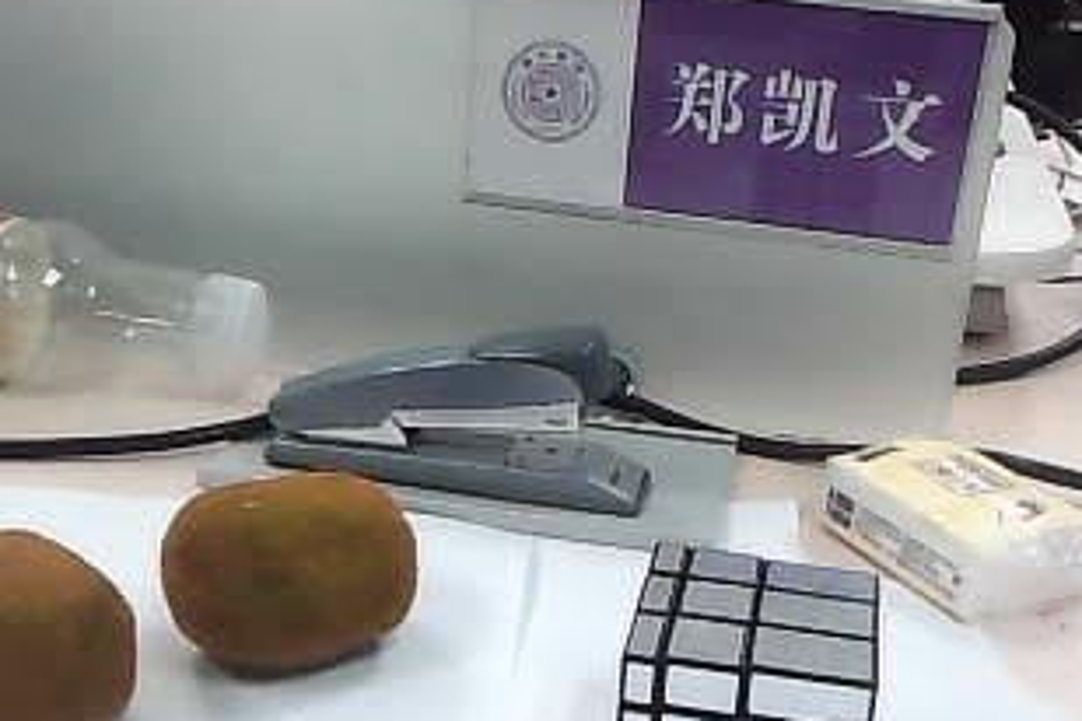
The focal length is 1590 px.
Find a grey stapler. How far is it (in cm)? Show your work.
Position in the image: (477, 418)
Opposite edges: (455, 489), (471, 343)
Span in the image = √((471 - 455)² + (489 - 343)²) = 147 px
Physical span ≈ 5.1 cm
Depth = focal length × physical span / span in the image = 1590 × 5.1 / 147 = 55.2 cm
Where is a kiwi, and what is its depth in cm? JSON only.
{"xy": [8, 645], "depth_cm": 38.3}
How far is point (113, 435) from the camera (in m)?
0.591
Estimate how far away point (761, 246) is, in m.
0.589
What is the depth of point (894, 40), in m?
0.547
